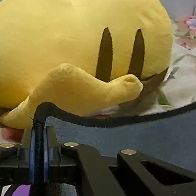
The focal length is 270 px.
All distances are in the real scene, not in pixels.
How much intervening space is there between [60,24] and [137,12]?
14.2 centimetres

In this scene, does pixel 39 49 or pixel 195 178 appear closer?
pixel 195 178

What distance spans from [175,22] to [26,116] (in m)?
0.710

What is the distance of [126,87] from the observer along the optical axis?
16.82 inches

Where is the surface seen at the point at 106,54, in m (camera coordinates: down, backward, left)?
(-0.072, -0.447, -0.015)

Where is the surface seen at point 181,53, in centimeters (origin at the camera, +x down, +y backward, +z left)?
(-11.8, -72.2, -24.0)

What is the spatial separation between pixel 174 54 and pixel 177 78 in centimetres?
13.2

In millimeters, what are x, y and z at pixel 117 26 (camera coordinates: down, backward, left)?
(-122, -445, -35)

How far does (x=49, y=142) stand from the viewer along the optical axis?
4.68 inches

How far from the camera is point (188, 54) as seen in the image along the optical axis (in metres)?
0.722

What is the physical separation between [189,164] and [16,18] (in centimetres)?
32.4

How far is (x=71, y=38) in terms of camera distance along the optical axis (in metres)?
0.416

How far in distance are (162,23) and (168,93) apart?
15.8 centimetres

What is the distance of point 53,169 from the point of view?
10.0 centimetres

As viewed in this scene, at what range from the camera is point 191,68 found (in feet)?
2.138

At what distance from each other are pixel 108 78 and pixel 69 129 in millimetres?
272

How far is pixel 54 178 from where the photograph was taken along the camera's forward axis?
101mm

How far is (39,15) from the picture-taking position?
15.72 inches

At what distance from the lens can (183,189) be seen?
7.4 cm
